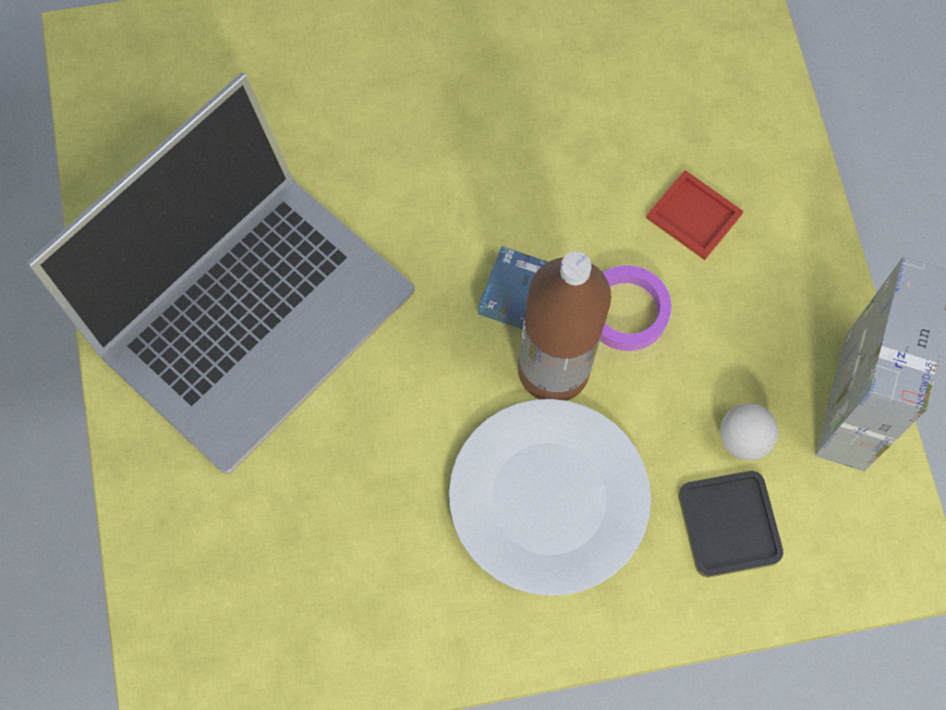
Is the tray at pixel 730,523's width bigger than 0.05 m? Answer yes or no. Yes.
Estimate the plate at pixel 550,496's real width, not how big it looks in the image. 0.2 m.
